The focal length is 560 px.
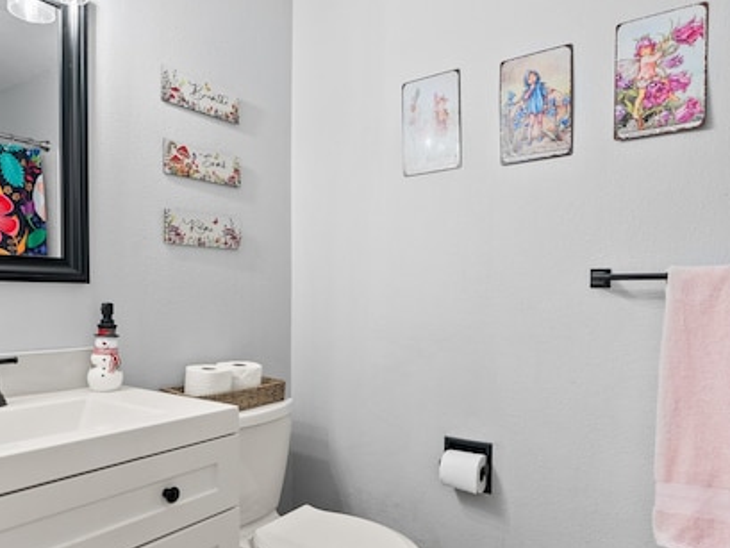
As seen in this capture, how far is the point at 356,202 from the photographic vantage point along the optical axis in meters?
2.06

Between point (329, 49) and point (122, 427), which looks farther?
point (329, 49)

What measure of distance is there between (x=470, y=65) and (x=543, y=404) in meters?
1.08

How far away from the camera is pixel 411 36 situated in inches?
76.8

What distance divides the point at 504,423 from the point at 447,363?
26 cm

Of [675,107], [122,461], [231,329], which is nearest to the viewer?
[122,461]

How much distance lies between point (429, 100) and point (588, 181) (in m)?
0.59

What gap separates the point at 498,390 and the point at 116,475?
3.74 ft

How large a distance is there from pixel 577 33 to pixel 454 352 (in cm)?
101

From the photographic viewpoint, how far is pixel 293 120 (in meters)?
2.23

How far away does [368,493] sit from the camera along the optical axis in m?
2.01

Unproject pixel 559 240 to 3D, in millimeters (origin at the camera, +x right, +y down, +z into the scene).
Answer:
(563, -96, 1666)

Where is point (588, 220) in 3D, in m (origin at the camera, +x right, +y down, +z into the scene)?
(0.63, -0.15, 1.63)

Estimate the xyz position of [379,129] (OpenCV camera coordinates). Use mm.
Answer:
(47, -509, 2012)

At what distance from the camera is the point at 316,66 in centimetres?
217

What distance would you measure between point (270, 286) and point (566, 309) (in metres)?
1.06

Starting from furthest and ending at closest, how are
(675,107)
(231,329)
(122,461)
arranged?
1. (231,329)
2. (675,107)
3. (122,461)

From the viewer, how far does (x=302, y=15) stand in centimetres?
223

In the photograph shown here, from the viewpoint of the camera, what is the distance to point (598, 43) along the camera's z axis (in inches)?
63.8

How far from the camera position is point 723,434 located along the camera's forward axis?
1359 millimetres

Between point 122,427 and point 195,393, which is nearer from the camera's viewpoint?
point 122,427

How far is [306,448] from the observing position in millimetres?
2182

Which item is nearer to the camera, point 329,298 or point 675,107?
point 675,107
